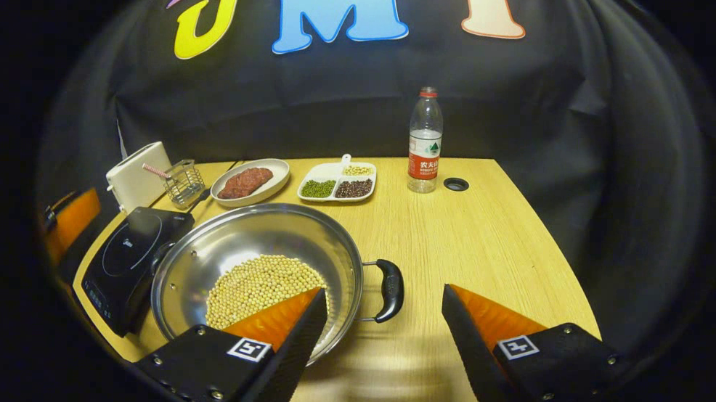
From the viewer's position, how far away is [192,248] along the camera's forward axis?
281mm

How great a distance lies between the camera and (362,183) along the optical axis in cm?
47.1

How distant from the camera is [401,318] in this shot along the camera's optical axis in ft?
0.757

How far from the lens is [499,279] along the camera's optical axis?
9.80 inches

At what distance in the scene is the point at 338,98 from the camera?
51.9cm

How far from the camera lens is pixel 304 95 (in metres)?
0.527

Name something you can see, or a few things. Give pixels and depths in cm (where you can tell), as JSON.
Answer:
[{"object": "white toaster", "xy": [133, 183]}, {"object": "steel pot", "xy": [257, 270], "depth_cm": 29.7}, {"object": "wire basket", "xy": [184, 183]}, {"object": "wooden table", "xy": [497, 248], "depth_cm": 29.6}, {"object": "black induction cooktop", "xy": [133, 255]}, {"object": "water bottle", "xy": [425, 141]}]

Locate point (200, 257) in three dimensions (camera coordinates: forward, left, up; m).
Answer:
(0.282, 0.240, -0.097)

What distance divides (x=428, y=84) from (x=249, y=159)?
57.3 cm

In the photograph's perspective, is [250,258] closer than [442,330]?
No

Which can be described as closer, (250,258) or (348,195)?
(250,258)

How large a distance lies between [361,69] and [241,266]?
517mm

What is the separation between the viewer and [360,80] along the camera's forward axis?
0.482 metres

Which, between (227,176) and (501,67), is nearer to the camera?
(501,67)

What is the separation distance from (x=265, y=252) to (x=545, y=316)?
1.302ft

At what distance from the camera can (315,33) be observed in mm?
418

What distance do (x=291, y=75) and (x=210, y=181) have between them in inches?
15.72

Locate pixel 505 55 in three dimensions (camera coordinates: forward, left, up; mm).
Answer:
(357, -334, 389)
